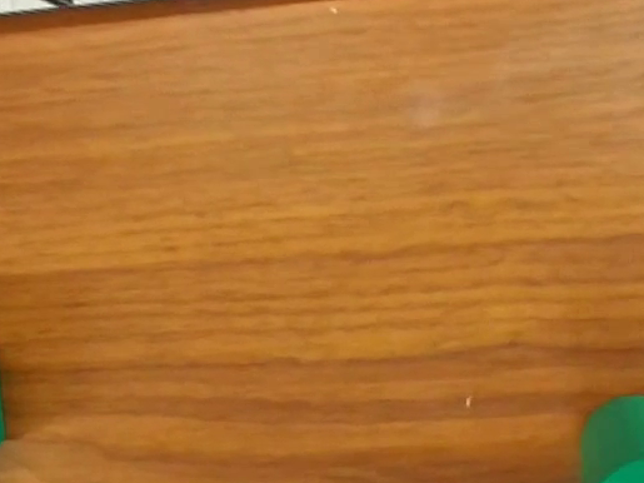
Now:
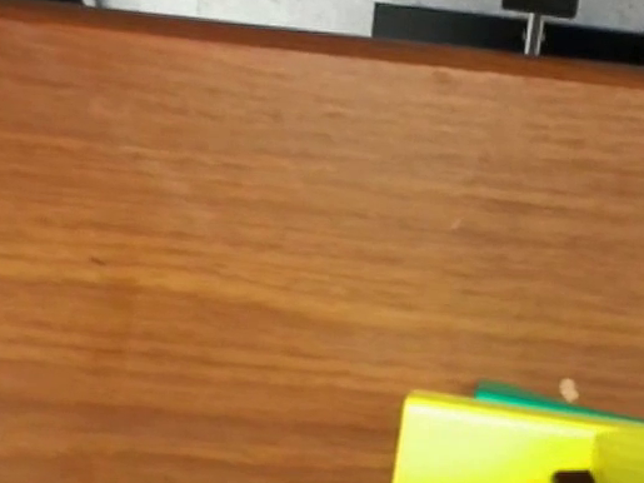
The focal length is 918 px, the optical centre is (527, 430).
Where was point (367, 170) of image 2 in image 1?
out of view
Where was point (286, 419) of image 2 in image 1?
out of view
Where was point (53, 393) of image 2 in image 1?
out of view
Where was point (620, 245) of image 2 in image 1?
out of view
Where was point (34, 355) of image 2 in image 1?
out of view
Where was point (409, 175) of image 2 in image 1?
out of view
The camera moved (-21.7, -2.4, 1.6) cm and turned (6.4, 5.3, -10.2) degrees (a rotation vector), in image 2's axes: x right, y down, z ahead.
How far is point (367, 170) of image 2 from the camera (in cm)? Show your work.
In image 1: out of view, so can't triangulate
Depth ≈ 22.4 cm
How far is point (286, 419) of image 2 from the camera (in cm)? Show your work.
In image 1: out of view, so can't triangulate
Depth ≈ 23.0 cm
